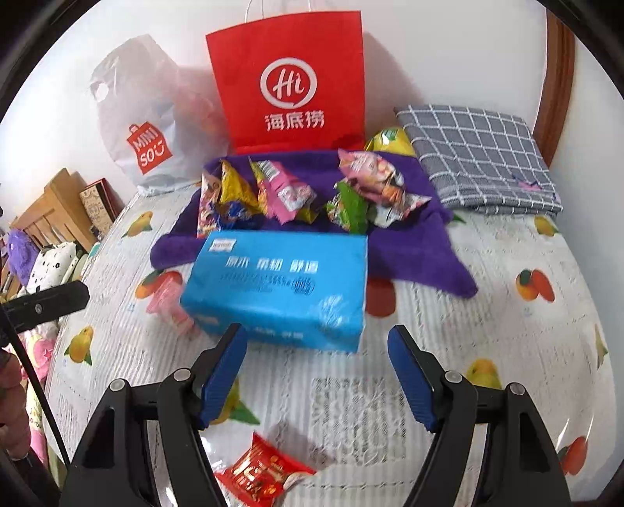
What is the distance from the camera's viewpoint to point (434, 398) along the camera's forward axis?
0.063 metres

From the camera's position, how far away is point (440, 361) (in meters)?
0.185

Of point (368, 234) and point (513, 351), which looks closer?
point (513, 351)

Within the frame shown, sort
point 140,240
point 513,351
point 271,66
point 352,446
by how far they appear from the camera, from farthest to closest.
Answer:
1. point 140,240
2. point 271,66
3. point 513,351
4. point 352,446

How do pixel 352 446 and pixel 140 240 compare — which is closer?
pixel 352 446

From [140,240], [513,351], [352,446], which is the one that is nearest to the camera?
[352,446]

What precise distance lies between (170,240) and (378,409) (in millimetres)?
289

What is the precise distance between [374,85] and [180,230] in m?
0.424

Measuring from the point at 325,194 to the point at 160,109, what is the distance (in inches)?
12.13

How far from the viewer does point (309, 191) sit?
0.268m

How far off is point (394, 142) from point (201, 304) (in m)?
0.368

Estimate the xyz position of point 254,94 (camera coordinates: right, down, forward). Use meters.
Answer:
(-0.095, -0.261, 0.290)

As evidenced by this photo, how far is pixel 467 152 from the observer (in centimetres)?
32.3

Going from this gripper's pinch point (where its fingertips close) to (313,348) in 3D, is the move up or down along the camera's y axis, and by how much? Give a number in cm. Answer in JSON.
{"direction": "down", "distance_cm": 3.5}

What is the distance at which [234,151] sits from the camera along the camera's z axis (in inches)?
16.15

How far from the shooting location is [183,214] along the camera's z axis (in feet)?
0.943

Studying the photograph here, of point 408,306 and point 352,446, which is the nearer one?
point 352,446

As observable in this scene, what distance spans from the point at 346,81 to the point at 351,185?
0.585 feet

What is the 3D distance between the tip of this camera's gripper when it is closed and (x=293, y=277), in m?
0.062

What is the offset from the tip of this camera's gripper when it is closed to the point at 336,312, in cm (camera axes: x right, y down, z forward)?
(1.2, -0.4, 3.5)

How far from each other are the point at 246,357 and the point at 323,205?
0.217m

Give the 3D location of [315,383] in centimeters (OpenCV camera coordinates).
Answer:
(-0.1, 10.0, 18.5)

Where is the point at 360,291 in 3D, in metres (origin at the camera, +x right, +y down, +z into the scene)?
(0.032, 0.019, 0.173)

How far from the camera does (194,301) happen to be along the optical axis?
0.179 metres

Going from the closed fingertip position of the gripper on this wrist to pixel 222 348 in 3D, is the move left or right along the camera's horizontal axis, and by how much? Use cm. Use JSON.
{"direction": "left", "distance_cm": 4.1}

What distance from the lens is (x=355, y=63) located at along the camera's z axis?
0.247 m

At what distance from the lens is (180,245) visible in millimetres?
256
